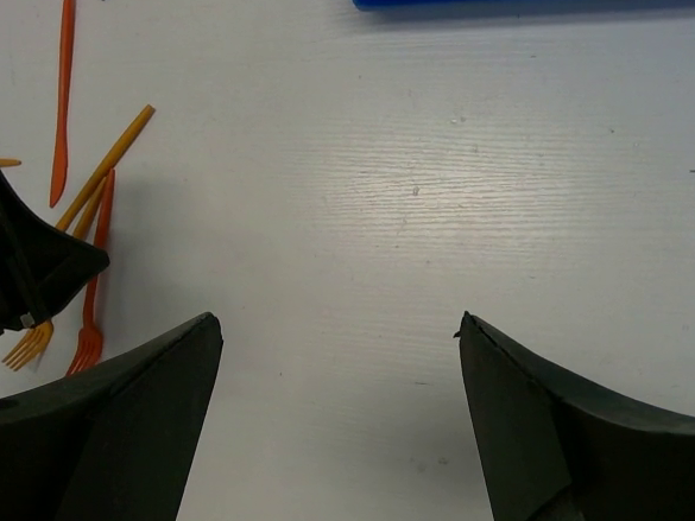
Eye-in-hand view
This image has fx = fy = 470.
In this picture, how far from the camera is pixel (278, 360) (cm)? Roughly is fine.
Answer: about 34 centimetres
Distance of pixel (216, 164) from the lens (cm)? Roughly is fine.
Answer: about 36 centimetres
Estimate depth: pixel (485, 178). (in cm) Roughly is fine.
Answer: about 30 centimetres
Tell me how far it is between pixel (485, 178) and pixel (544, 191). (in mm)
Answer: about 38 millimetres
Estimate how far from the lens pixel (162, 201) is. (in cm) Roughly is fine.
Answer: about 37 centimetres
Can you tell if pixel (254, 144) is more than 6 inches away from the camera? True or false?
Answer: true
